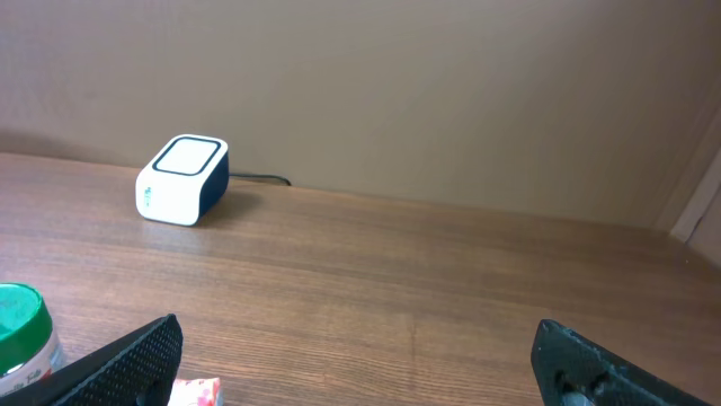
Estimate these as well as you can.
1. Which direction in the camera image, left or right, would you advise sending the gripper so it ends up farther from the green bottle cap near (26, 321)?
right
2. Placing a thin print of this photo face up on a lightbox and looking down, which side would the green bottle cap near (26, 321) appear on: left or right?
left
